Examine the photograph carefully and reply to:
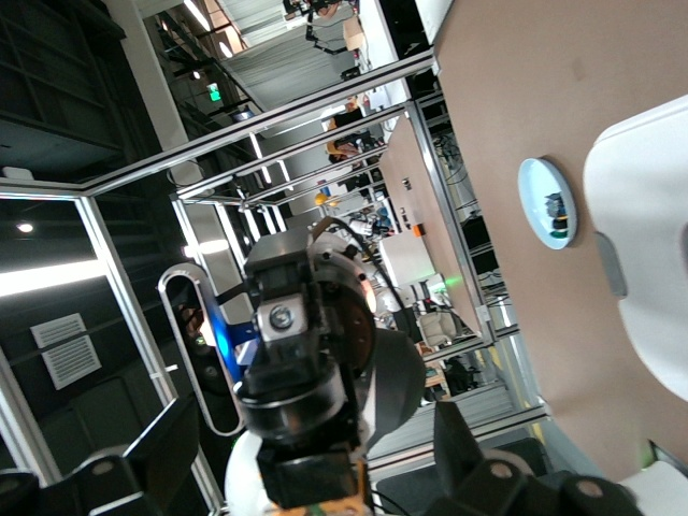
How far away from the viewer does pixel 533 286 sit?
1.065m

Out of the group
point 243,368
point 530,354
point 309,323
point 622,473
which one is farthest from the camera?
point 530,354

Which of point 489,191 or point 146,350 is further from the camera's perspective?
point 146,350

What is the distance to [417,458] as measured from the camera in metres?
1.360

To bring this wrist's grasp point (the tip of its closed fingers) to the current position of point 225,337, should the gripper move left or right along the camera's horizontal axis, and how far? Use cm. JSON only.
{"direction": "left", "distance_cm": 7.0}

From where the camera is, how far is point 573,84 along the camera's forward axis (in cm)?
60.4

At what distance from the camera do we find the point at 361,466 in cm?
24.6

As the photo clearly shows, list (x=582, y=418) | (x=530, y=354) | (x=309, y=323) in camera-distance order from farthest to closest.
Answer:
(x=530, y=354), (x=582, y=418), (x=309, y=323)

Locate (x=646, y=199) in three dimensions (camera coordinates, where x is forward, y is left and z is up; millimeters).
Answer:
(294, -214, 43)

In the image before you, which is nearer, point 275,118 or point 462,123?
point 462,123

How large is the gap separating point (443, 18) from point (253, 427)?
1096 mm

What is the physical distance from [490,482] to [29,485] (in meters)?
0.112

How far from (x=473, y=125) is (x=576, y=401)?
757mm

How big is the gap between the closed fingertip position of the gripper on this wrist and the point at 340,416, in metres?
0.084

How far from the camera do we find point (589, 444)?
105.1cm

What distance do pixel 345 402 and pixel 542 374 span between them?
119.2 centimetres

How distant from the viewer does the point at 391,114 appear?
200.4 cm

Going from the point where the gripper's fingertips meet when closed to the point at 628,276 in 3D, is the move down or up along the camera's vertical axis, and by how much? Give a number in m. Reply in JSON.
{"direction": "up", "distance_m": 0.045}

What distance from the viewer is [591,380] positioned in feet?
2.952

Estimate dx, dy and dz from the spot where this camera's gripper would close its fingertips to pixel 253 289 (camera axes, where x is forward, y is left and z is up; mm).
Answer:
(91, 46, 41)

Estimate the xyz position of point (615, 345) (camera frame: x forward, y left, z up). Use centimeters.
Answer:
(74.5, -48.6, -15.5)

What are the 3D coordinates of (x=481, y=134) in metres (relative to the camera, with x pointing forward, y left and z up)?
(1.067, -0.346, 0.321)

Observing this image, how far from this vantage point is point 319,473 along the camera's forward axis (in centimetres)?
22.7

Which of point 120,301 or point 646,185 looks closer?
point 646,185

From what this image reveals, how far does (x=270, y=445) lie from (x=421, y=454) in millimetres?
1275

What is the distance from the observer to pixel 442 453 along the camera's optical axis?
0.132 m

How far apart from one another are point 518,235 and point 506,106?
0.336 metres
